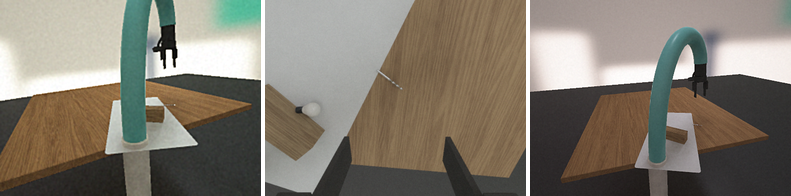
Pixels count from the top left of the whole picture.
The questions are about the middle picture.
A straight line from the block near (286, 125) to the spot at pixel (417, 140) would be 10 inches long.
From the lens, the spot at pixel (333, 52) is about 11 inches away.
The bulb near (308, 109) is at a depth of 12 inches.
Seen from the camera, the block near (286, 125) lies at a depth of 11 inches.
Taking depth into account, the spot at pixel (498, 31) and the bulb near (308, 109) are 14 inches apart.
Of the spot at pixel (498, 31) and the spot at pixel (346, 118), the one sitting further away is the spot at pixel (346, 118).
